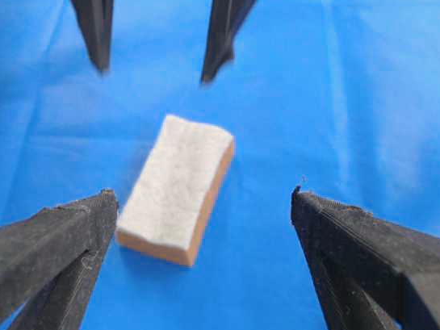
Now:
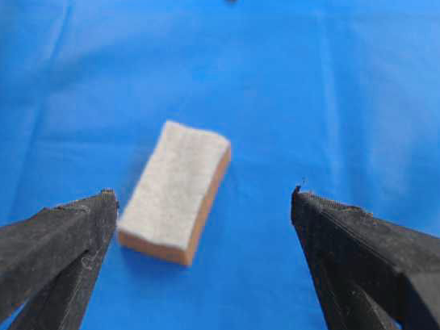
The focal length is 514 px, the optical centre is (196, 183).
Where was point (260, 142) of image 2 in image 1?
[264, 137]
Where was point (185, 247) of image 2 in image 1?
[186, 247]
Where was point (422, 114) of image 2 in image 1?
[433, 107]
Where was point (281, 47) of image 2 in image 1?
[286, 38]
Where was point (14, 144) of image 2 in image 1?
[11, 140]
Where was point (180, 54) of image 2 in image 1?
[181, 46]
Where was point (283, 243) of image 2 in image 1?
[288, 242]
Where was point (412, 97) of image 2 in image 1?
[422, 89]
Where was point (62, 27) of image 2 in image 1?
[60, 19]
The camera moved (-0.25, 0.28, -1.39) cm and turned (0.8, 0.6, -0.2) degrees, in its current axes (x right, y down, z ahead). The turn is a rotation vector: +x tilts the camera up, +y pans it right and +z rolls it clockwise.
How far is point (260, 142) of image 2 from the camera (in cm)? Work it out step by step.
Match in image 1: (264, 137)
Lens distortion: small
Corrected for the turn = (264, 137) rotated by (-0.8, -0.6, 0.2) degrees = (259, 145)
Parallax in y = 145 − 142 = 3 px, too small to triangulate
Estimated depth ≈ 43.7 cm
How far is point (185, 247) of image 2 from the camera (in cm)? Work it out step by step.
Match in image 1: (186, 247)
Lens distortion: small
Corrected for the turn = (186, 247) rotated by (-0.8, -0.6, 0.2) degrees = (180, 254)
Parallax in y = 254 − 247 = 7 px, too small to triangulate
Estimated depth ≈ 35.7 cm
